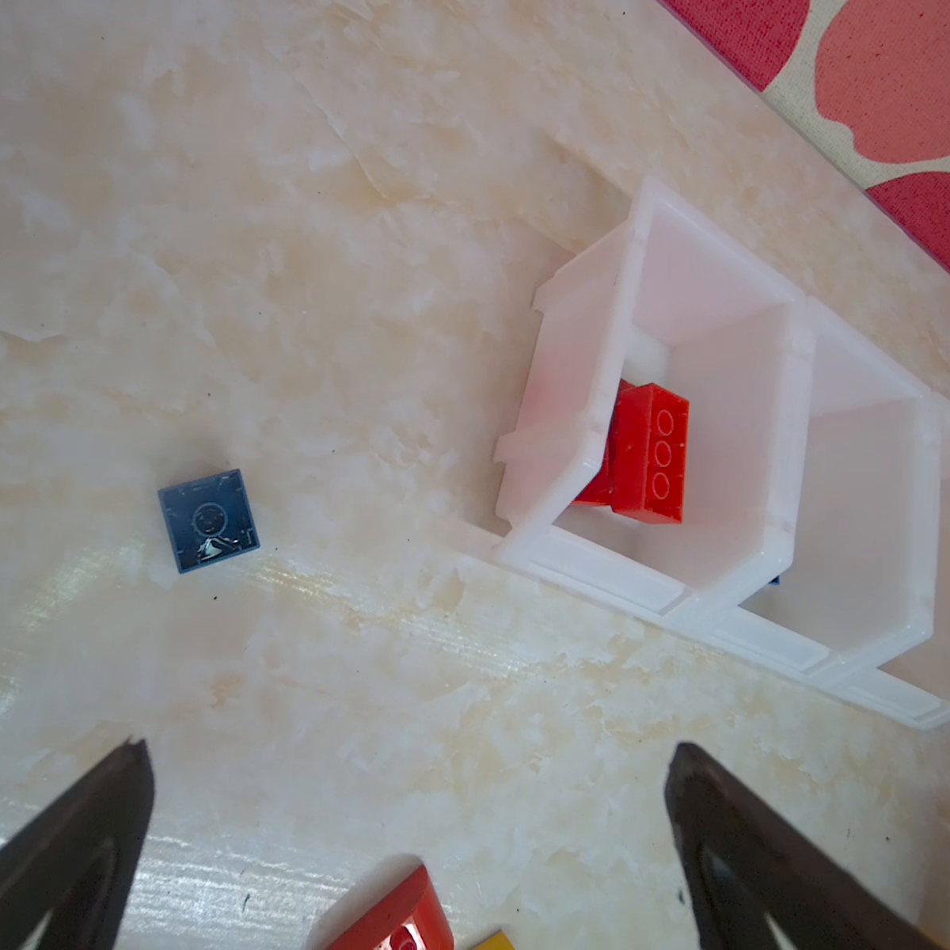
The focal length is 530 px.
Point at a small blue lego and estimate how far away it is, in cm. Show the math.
Position in the image: (210, 522)
Endpoints: (198, 480), (220, 560)
Size in pixels = √((220 - 198)² + (560 - 480)²) = 83 px
True size ≈ 3.2 cm
Distance from the camera = focal length · true size / size in pixels = 530 · 3.2 / 83 = 20.4 cm
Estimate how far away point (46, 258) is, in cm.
22.2
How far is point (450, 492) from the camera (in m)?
0.28
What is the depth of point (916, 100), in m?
0.44
